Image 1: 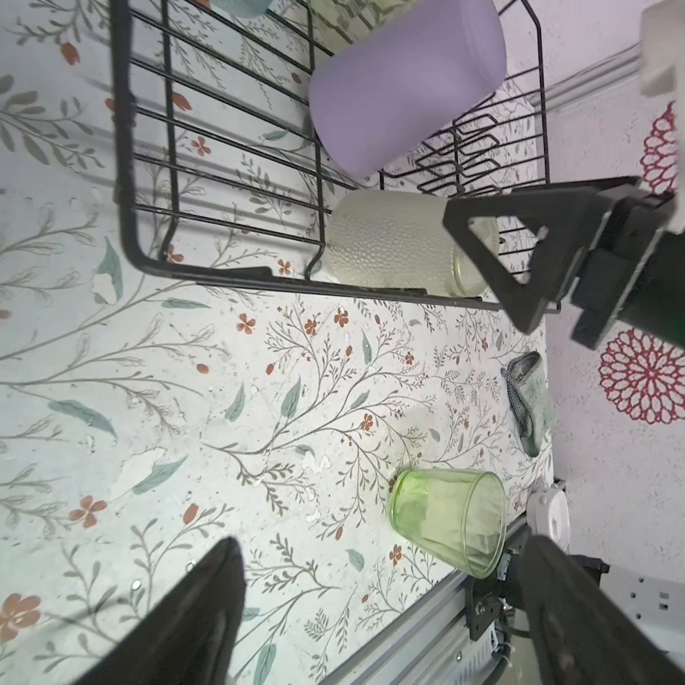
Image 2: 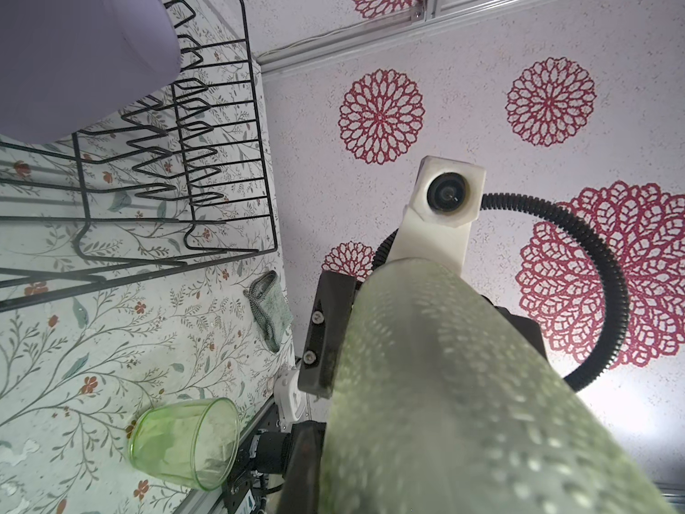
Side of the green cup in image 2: left.
